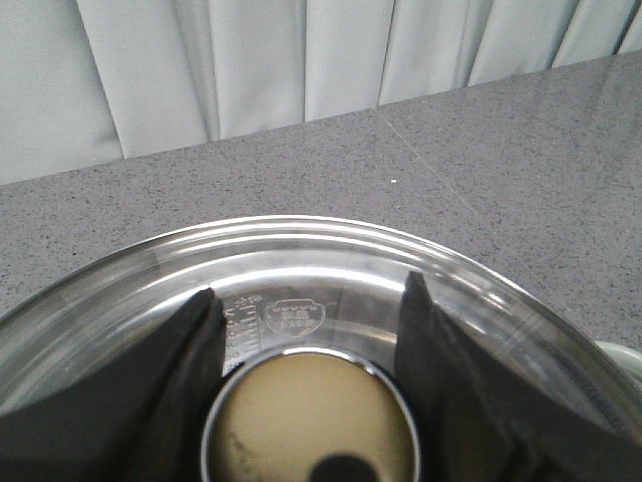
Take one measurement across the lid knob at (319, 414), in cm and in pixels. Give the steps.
True span ≈ 3.9 cm
Opposite edges: (209, 414), (411, 414)
Apparent span = 411 - 209 = 202 px
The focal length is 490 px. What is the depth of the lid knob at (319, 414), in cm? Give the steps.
Distance = focal length × true span / apparent span = 490 × 3.9 / 202 = 9.5 cm
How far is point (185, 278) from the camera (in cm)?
19.3
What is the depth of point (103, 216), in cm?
41.8
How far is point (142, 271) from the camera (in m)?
0.193
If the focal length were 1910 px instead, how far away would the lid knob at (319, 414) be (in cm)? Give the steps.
Distance = focal length × true span / apparent span = 1910 × 3.9 / 202 = 36.9 cm
